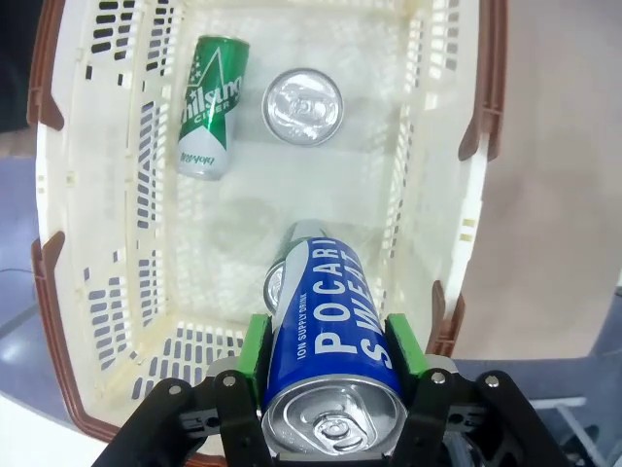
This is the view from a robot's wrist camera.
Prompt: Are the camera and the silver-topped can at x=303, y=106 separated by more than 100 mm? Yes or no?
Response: yes

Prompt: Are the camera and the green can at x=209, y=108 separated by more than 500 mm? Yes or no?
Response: no

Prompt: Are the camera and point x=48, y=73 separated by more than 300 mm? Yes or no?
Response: no

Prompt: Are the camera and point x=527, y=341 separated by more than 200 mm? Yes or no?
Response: yes

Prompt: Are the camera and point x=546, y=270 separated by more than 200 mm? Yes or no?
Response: yes

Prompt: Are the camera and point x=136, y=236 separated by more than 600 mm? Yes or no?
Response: no

